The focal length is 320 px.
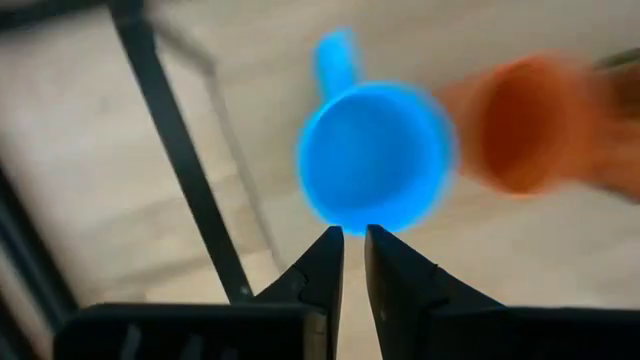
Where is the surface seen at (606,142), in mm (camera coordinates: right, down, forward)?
(257, -37, 290)

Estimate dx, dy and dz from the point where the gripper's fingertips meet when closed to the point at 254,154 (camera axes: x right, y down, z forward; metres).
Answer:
(-0.072, -0.045, 0.183)

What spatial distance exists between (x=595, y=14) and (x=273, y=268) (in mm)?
356

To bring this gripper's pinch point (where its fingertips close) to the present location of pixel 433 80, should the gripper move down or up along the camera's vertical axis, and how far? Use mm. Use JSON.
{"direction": "up", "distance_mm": 101}

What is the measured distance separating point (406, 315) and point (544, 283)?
40.8 centimetres

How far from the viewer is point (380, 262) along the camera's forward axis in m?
0.079

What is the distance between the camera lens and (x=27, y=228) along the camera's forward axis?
0.282m

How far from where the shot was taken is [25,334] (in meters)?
0.298

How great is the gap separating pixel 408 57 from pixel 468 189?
15.7 cm

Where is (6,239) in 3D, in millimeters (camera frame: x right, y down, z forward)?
(-272, 48, 276)

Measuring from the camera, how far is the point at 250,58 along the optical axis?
0.888 ft

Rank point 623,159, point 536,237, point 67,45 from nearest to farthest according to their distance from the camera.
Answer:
point 67,45 → point 623,159 → point 536,237

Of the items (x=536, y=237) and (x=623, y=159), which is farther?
(x=536, y=237)

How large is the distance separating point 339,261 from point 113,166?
0.280 m

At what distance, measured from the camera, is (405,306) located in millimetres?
62

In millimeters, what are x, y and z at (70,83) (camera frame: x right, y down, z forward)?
(-208, -82, 264)

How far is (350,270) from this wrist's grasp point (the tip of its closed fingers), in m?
0.237

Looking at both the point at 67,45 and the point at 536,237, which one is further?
the point at 536,237

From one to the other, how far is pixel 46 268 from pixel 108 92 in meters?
0.170

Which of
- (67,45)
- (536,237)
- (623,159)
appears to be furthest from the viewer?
(536,237)

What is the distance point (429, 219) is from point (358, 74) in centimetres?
17.0

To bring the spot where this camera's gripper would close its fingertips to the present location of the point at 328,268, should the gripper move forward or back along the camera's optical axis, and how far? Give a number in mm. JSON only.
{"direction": "back", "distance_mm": 38}

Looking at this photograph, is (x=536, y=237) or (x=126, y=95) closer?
(x=126, y=95)

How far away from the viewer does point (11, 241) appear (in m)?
0.277

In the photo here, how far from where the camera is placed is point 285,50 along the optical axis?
26.8 centimetres

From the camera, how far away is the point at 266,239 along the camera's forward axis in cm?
31.3

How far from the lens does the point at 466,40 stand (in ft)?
0.833
